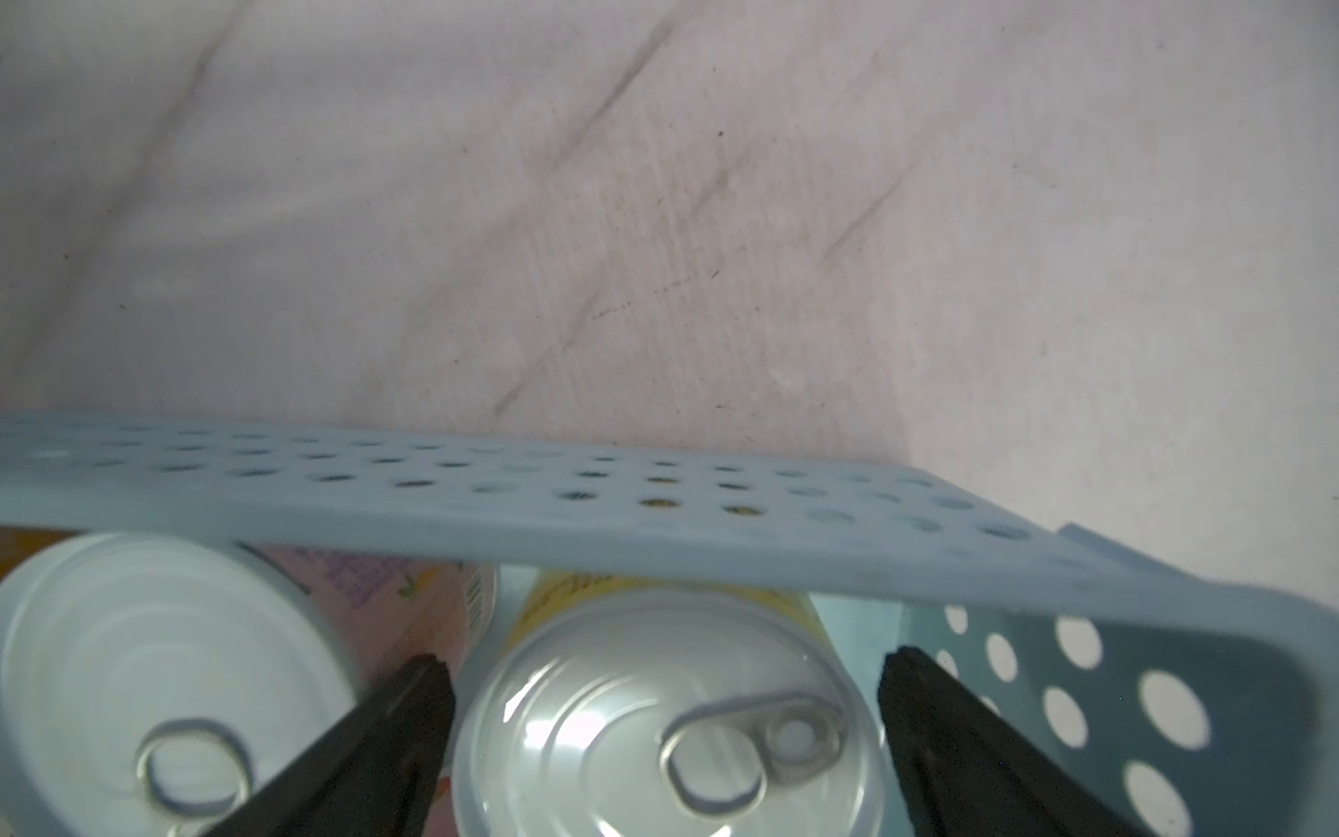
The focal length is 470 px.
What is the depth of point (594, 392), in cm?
13.5
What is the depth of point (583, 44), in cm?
12.5
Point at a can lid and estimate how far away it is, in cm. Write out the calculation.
Pixel: (636, 730)
Opposite edges: (470, 704), (864, 704)
Apparent span = 864 - 470 = 394 px
True span ~ 6.9 cm
Depth = focal length * true span / apparent span = 470 * 6.9 / 394 = 8.2 cm
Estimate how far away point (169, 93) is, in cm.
13.0
